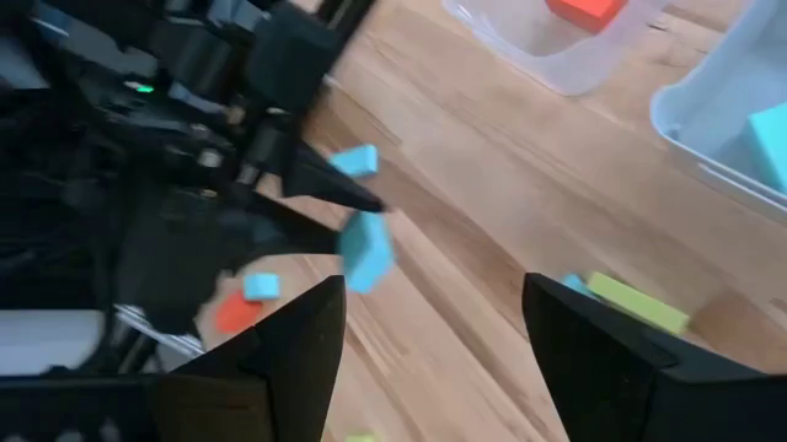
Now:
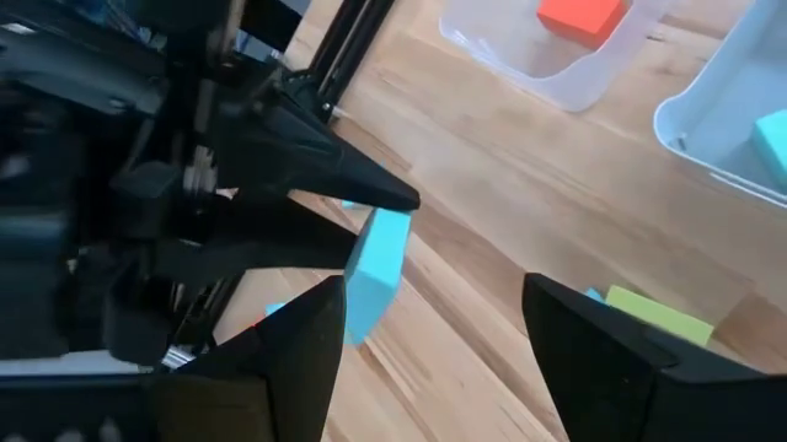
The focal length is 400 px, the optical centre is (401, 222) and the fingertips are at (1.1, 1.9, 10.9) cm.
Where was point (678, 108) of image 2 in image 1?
[674, 99]
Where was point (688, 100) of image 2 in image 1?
[684, 91]
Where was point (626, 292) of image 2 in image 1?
[607, 279]
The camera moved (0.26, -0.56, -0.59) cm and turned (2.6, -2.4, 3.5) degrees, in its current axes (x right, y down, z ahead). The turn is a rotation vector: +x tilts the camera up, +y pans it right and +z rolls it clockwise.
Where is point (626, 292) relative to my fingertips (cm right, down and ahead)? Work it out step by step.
Same point in image 1: (607, 279)
Lens distortion: small
With the camera's turn undone = (607, 279) rotated by (-2.6, 2.4, -3.5) degrees = (634, 286)
Shift in x = 634 - 626 = 8 px, too small to triangulate
Estimated depth ≈ 28.1 cm
Right of the camera ≈ 16.0 cm
Down from the camera ≈ 5.0 cm
From the fingertips = (right, down, depth) - fingertips = (16.0, 5.0, 28.1) - (1.1, 1.9, 10.9) = (14.9, 3.1, 17.2) cm
If I closed now, would that point be between the fingertips? no
